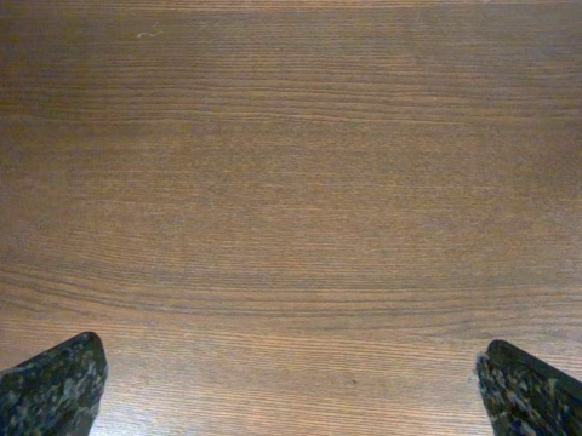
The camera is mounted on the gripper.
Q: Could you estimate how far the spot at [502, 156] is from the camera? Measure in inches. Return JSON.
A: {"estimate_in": 12.3}
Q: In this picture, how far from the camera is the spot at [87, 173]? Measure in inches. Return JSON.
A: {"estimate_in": 14.0}
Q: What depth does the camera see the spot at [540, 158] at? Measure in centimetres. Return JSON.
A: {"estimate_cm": 30.7}
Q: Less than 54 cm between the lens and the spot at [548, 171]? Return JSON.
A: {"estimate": true}
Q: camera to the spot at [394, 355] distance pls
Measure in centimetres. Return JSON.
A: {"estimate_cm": 30.1}
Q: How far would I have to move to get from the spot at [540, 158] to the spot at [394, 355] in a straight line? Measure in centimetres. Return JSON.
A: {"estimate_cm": 19.5}
